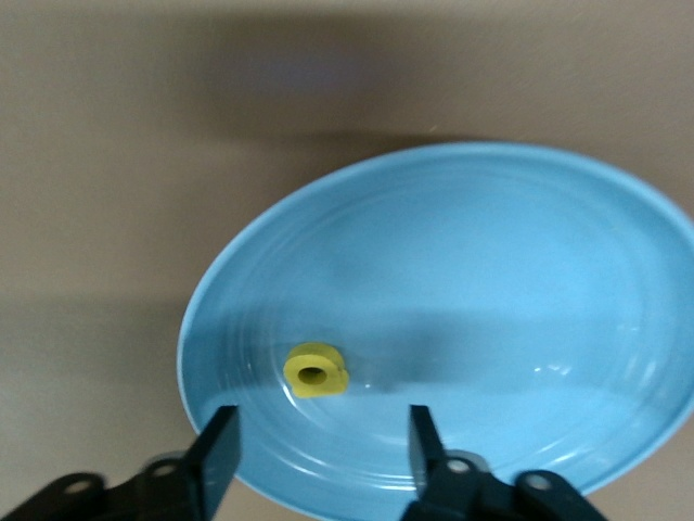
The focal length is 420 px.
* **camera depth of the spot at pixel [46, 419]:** 20.6 cm.
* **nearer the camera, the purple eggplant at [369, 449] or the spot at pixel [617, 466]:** No purple eggplant in this image.
